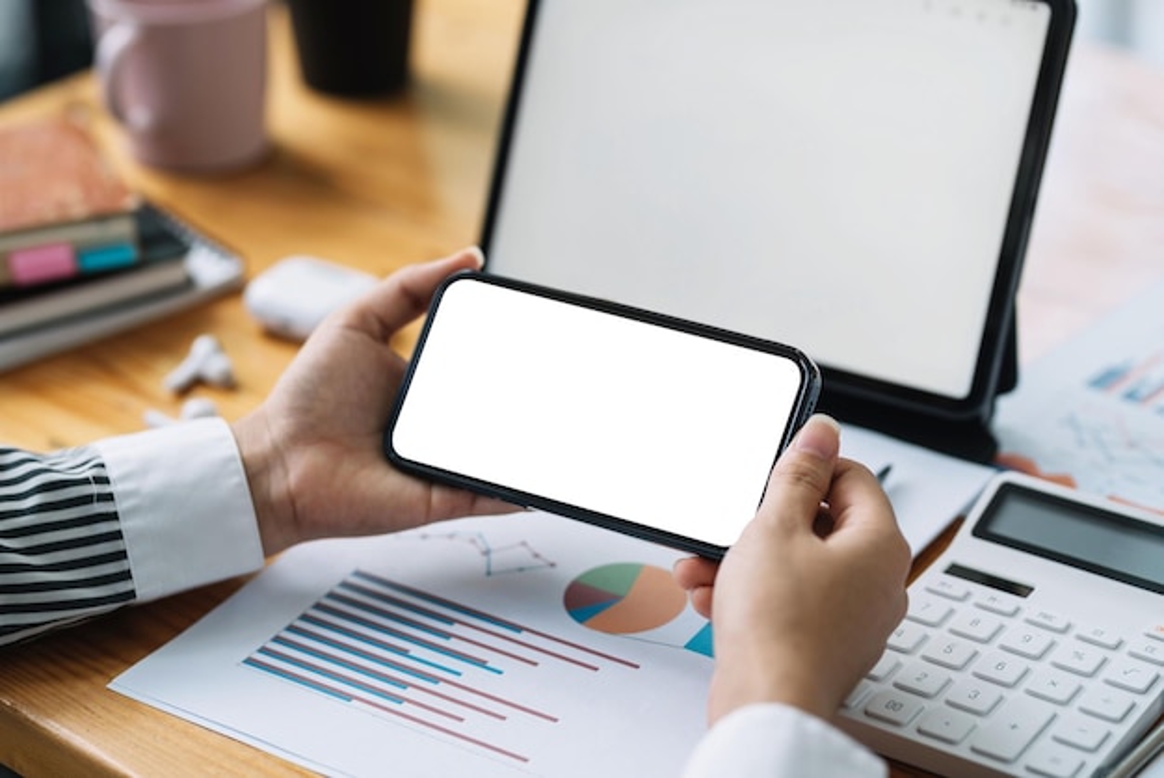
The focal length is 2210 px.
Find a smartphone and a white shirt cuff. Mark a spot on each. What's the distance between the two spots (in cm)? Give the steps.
Smartphone: pixel (597, 412), depth ≈ 80.6 cm
White shirt cuff: pixel (183, 507), depth ≈ 83.6 cm
Offset across the image ≈ 16.1 cm
Depth offset = 83.6 - 80.6 = 3.0 cm
Distance = sqrt(offset across the image^2 + depth offset^2) = sqrt(16.1^2 + 3.0^2) = 16.4 cm
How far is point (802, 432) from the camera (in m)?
0.760
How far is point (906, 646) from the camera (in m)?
0.772
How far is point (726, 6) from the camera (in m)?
0.927
